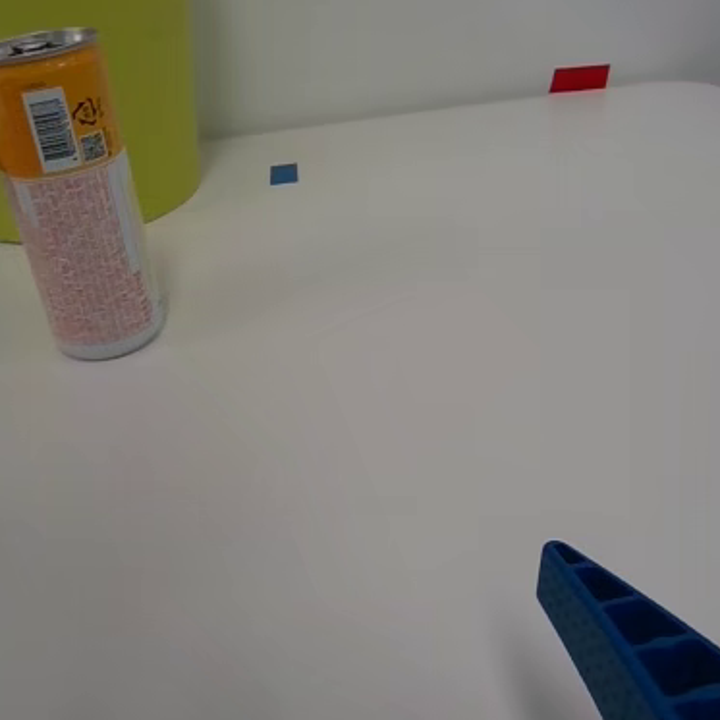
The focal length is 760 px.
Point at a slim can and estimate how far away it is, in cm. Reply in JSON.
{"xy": [51, 126], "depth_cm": 28.3}
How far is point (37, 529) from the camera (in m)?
0.256
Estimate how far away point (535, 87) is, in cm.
60.0
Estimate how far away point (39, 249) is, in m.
0.315
